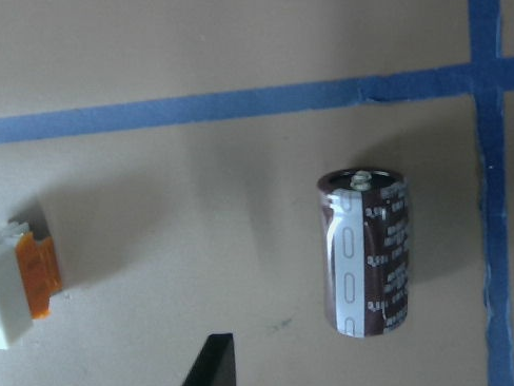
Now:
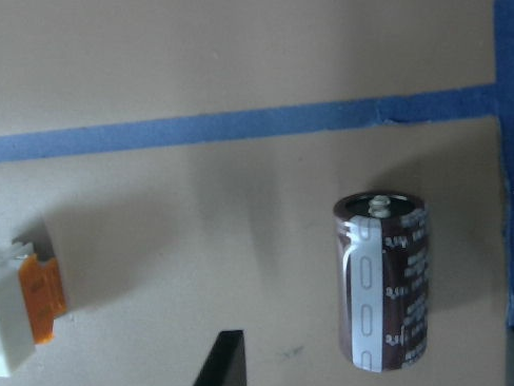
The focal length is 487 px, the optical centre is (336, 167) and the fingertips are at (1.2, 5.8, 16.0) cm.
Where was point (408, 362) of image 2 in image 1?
[389, 327]
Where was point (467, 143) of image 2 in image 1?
[444, 121]
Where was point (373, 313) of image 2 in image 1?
[355, 281]
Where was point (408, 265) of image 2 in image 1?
[387, 235]
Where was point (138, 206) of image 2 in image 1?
[131, 185]
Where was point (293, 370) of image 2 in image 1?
[282, 341]
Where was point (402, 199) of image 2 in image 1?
[384, 175]
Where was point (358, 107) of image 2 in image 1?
[341, 86]
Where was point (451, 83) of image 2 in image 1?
[428, 63]
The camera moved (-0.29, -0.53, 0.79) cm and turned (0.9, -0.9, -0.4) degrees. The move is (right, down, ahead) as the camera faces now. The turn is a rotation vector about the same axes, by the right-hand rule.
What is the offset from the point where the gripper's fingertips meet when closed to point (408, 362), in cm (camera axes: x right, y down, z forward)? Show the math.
Same point in image 1: (389, 327)
Lens distortion: small
Without the rotation = (389, 327) rotated by (-0.9, 0.9, 0.4) degrees = (396, 336)
Parallax in y = 336 − 362 = -26 px
Pixels from centre = 336 − 167 = 169 px
Depth = (focal length × move down − pixels from centre × move ahead) ÷ parallax = (487 × (-0.53) − 169 × 0.79) ÷ (-26) = (-258.11 − 133.51) ÷ (-26) = -391.62 ÷ (-26) = 15.1 cm
Right of the camera = (x − centre x) × depth ÷ focal length = (408 − 336) × 15.1 ÷ 487 = 2.2 cm
Down from the camera = (y − centre y) × depth ÷ focal length = (362 − 167) × 15.1 ÷ 487 = 6.0 cm
Offset = (right, down, depth) − fingertips = (2.2, 6.0, 15.1) − (1.2, 5.8, 16.0) = (1.0, 0.2, -0.9) cm
If I closed now, would that point be between the fingertips? yes
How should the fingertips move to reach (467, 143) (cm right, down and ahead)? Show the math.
Same point in image 1: (444, 121)
Lens distortion: small
Without the rotation = (444, 121) rotated by (-0.9, 0.9, 0.4) degrees = (452, 129)
Parallax in x = 452 − 467 = -15 px
Pixels from centre = 452 − 336 = 116 px
Depth = (focal length × move right − pixels from centre × move ahead) ÷ parallax = (487 × (-0.29) − 116 × 0.79) ÷ (-15) = (-141.23 − 91.64) ÷ (-15) = -232.87 ÷ (-15) = 15.5 cm
Right of the camera = (x − centre x) × depth ÷ focal length = (467 − 336) × 15.5 ÷ 487 = 4.2 cm
Down from the camera = (y − centre y) × depth ÷ focal length = (143 − 167) × 15.5 ÷ 487 = -0.8 cm
Offset = (right, down, depth) − fingertips = (4.2, -0.8, 15.5) − (1.2, 5.8, 16.0) = (3.0, -6.6, -0.5) cm
If I closed now, would that point be between the fingertips? no
